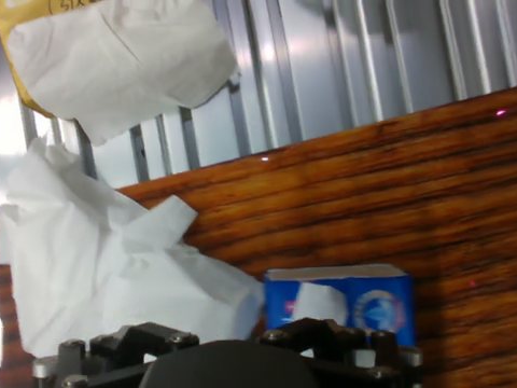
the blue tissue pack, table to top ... 2 inches
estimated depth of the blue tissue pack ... 12 inches
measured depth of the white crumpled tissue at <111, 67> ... 12 inches
